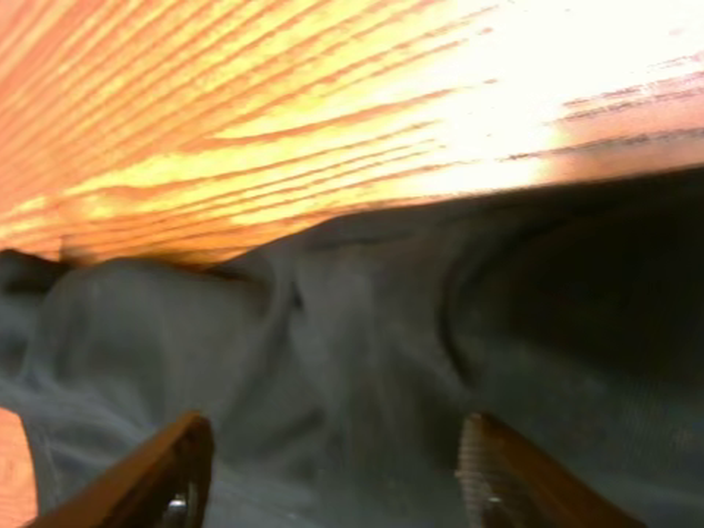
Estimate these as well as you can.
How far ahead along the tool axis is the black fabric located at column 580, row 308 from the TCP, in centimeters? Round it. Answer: 3
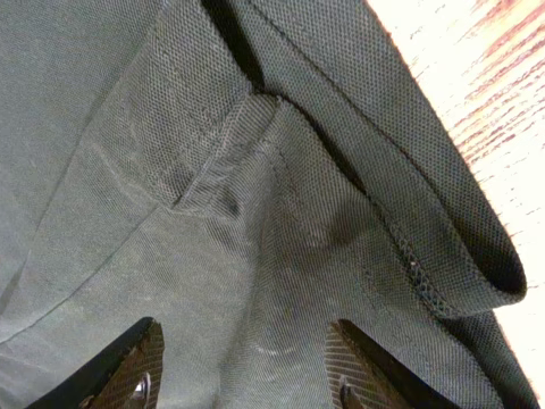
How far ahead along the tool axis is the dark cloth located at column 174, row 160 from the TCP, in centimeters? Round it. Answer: 5
